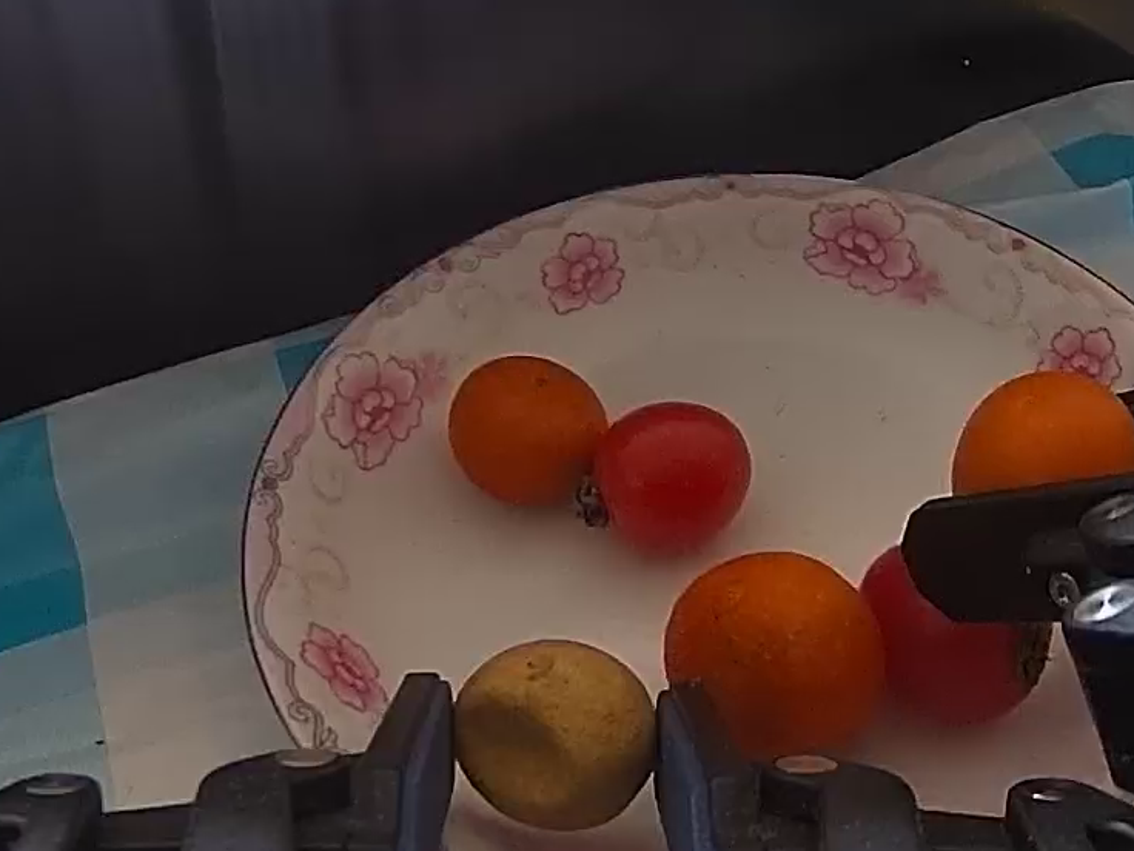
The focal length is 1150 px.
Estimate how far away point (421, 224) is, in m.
0.266
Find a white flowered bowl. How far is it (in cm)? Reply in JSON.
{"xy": [848, 318], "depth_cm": 25.2}
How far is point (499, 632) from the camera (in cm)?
20.6
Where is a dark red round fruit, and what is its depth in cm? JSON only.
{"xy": [667, 463], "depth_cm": 20.5}
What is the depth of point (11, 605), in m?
0.226
